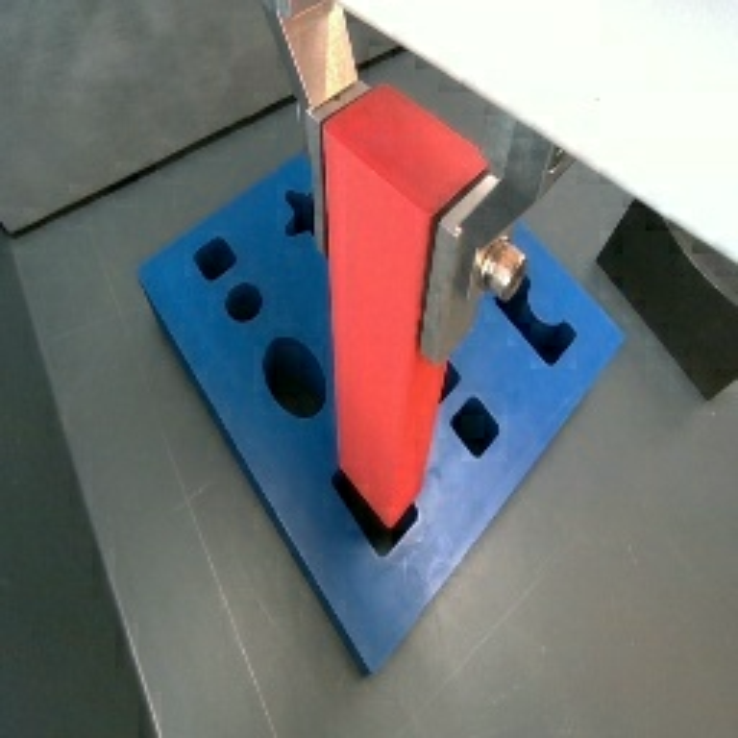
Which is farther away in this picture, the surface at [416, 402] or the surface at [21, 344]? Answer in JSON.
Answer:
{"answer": "surface at [21, 344]"}
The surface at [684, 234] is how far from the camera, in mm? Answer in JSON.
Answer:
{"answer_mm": 398}
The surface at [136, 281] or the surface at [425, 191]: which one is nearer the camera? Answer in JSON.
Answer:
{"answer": "surface at [425, 191]"}
